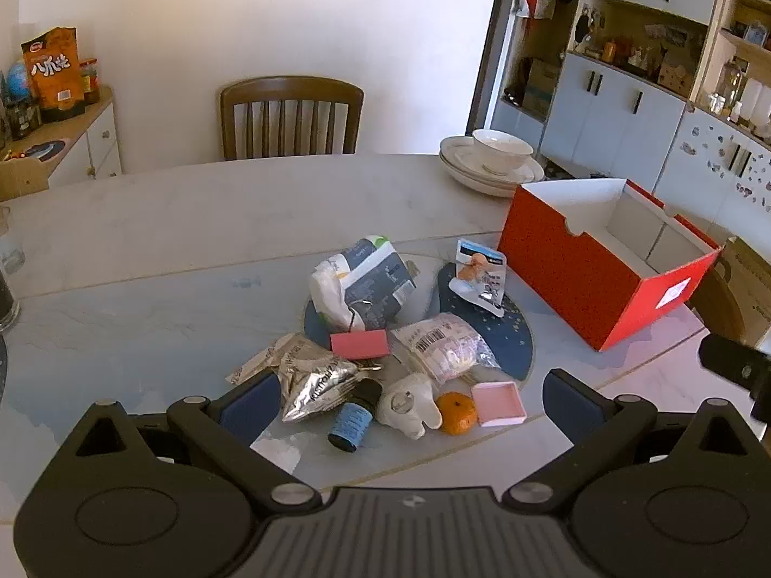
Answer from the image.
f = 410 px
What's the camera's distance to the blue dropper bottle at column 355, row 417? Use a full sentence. The blue dropper bottle at column 355, row 417 sits 11.9 inches from the camera.
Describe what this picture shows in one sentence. A robot gripper is held over a table scattered with small items such as packets, a little bottle and an orange fruit, with an open red box and stacked white dishes further back.
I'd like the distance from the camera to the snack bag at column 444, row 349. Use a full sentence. The snack bag at column 444, row 349 appears at a camera distance of 13.6 inches.
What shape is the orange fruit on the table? It is round, like a slightly flattened ball.
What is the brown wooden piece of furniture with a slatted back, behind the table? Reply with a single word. Chair
